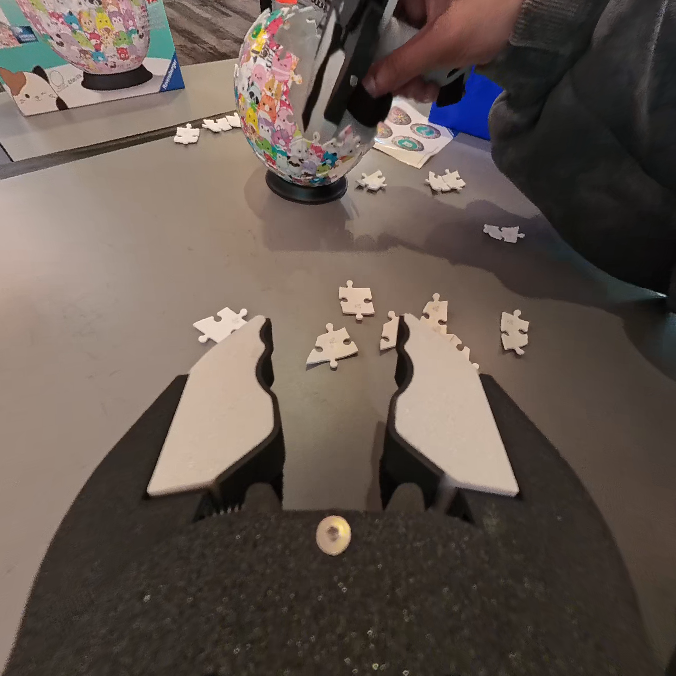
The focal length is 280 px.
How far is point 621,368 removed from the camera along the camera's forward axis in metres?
0.233

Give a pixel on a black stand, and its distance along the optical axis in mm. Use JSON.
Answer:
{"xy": [305, 190], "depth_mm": 298}

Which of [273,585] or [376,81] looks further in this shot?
[376,81]

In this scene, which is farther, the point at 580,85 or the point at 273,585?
the point at 580,85

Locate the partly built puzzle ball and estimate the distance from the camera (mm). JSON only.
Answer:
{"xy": [270, 109], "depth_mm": 218}

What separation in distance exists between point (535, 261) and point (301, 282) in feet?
0.795

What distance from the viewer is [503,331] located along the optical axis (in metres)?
0.239

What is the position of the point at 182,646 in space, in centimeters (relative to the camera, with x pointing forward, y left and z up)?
(3.8, 2.1, -4.1)

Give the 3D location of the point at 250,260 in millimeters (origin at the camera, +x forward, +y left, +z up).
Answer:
(250, 77, 68)

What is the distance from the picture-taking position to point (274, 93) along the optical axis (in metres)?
0.212

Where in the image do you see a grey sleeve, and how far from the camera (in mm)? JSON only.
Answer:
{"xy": [585, 146], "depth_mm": 222}

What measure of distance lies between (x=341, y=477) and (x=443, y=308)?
0.512 feet

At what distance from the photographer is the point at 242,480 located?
65mm

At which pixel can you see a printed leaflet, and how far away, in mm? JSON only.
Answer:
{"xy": [413, 139], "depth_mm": 401}

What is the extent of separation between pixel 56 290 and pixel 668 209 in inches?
18.40

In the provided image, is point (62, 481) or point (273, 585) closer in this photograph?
point (273, 585)

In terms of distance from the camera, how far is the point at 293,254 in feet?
0.852

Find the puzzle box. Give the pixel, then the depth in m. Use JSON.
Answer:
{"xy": [91, 55], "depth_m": 0.322}

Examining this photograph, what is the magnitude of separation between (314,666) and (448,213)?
0.361m

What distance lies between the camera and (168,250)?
0.244m

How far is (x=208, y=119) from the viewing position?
1.167 ft

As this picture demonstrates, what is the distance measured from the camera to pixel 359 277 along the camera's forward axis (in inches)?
10.01
